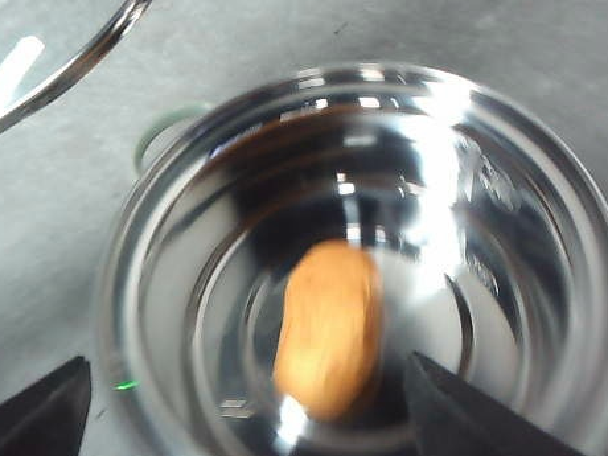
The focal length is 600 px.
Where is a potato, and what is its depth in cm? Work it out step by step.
Position in the image: (325, 357)
Edges: (317, 418), (343, 241)
Size in pixels = sqrt((343 - 317)^2 + (418 - 241)^2) = 179 px
True size ≈ 9.3 cm
Distance = focal length * true size / size in pixels = 600 * 9.3 / 179 = 31.2 cm
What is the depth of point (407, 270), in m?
0.377
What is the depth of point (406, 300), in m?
0.370
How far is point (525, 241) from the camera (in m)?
0.300
